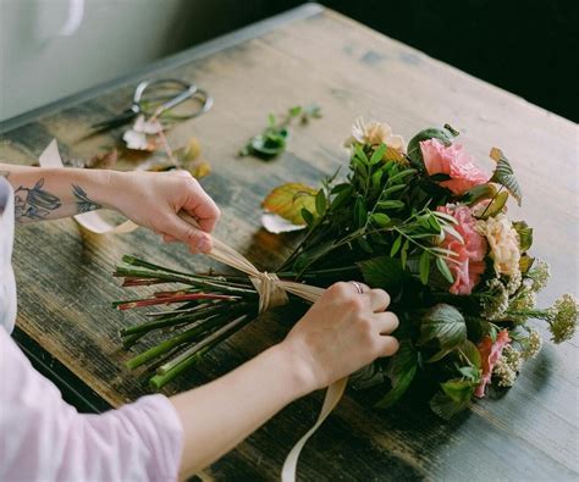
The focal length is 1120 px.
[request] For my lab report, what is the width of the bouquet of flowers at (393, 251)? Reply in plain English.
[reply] That'd be about 25.6cm.
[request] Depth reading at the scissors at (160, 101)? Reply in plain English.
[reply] The scissors at (160, 101) sits about 137.5cm away.
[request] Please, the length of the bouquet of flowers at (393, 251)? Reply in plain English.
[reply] It measures roughly 39.5cm.
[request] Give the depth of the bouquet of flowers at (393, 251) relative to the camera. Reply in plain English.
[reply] Looks like 99.3cm.
